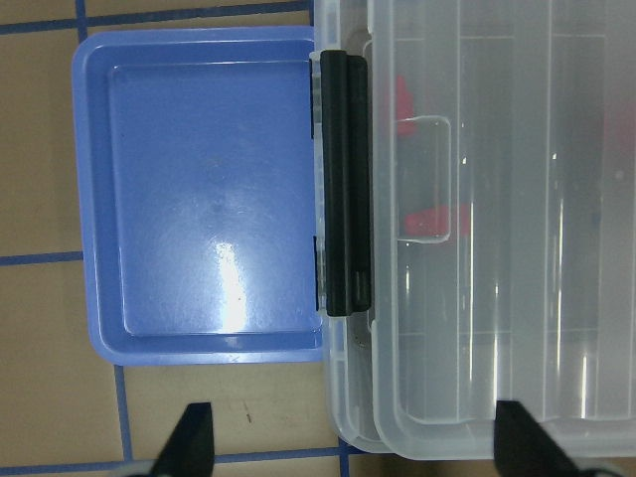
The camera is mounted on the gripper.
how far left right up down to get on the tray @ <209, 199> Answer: 0.129 m to the left / 0.066 m up
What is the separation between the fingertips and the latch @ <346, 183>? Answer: 0.177 m
